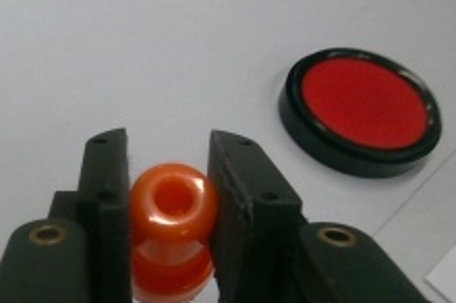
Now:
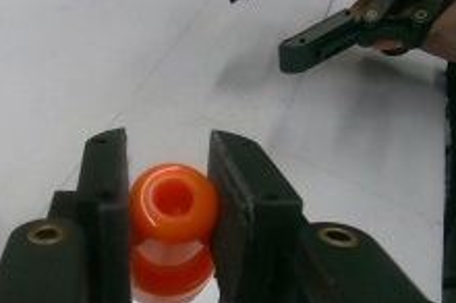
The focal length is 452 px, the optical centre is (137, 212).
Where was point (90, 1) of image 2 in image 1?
out of view
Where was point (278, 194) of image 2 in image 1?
on the gripper
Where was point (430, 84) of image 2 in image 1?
out of view
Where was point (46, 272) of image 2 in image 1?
on the gripper
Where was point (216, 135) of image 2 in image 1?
on the gripper
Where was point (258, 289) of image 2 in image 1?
on the gripper
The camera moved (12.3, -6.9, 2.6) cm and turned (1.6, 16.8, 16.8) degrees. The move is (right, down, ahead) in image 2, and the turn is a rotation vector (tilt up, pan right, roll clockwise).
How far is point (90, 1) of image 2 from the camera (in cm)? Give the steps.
In image 1: out of view, so can't triangulate
Estimated depth ≈ 34.0 cm
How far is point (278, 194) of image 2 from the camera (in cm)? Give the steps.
In image 1: it moves with the camera, so can't triangulate
Estimated depth ≈ 8.4 cm
